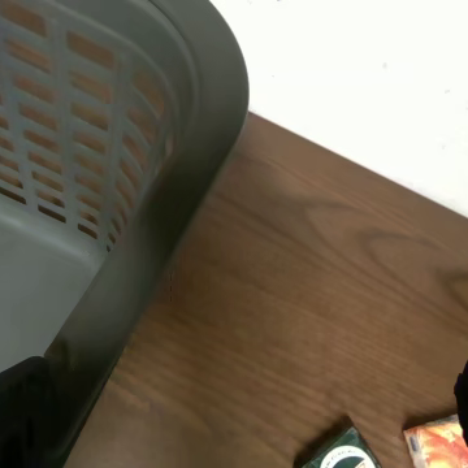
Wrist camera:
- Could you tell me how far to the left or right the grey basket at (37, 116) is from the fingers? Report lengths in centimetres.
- Probably 12.8 centimetres to the left.
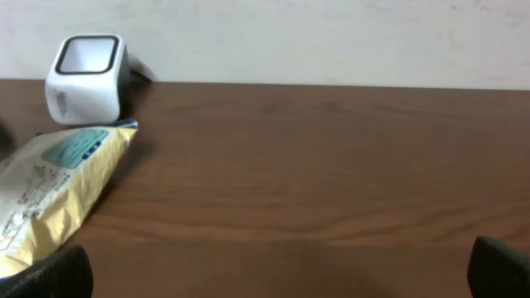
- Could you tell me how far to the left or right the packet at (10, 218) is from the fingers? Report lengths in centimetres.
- Probably 20.6 centimetres to the left.
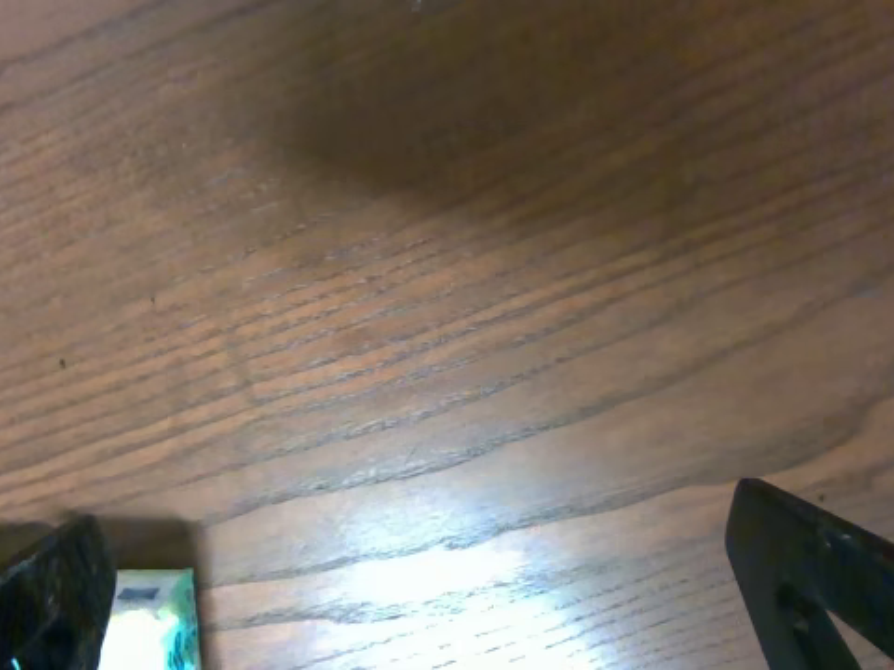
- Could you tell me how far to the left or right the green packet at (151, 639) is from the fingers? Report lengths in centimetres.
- Probably 7.4 centimetres to the left.
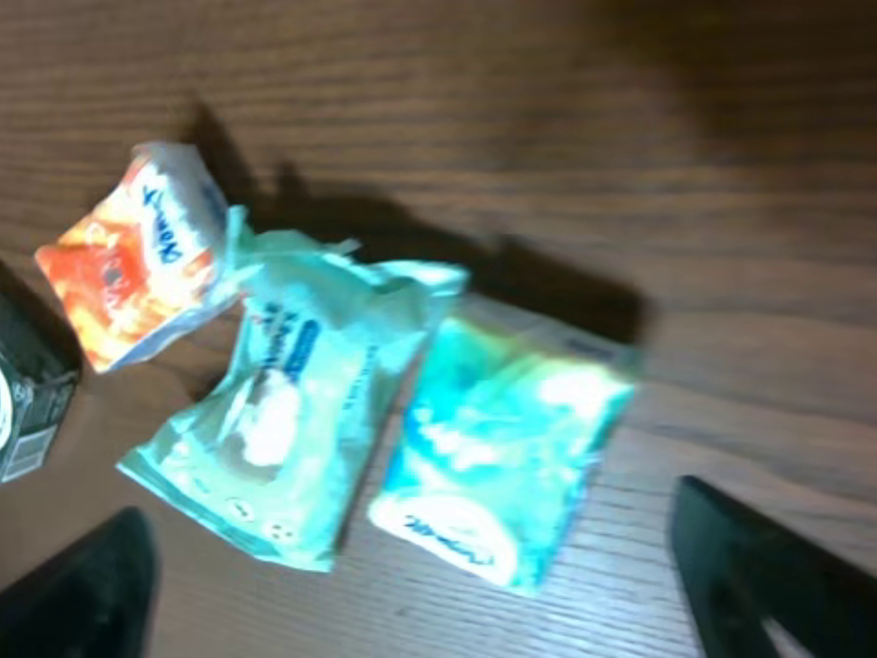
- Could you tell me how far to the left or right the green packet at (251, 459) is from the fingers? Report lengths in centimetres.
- Probably 4.5 centimetres to the left.
